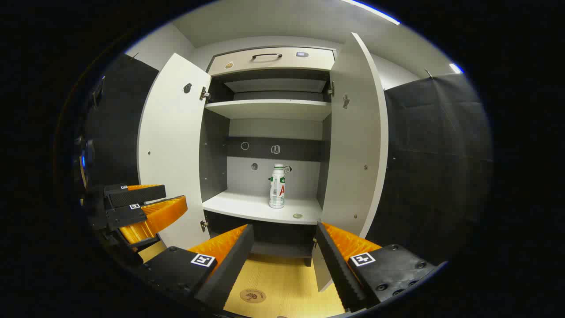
Does the point at (290, 165) sit beyond the 100 cm mark from the camera? True or false?

False

the depth at the point at (204, 245)? Round it.

The range from the camera to the point at (204, 245) is 9 cm.

what depth is the point at (198, 228) at
Round it.

The distance from the camera to the point at (198, 228) is 41 cm.

How far does the camera sit from the point at (334, 64)? Round it.

Along the camera's viewing axis, the point at (334, 64) is 32 cm out.

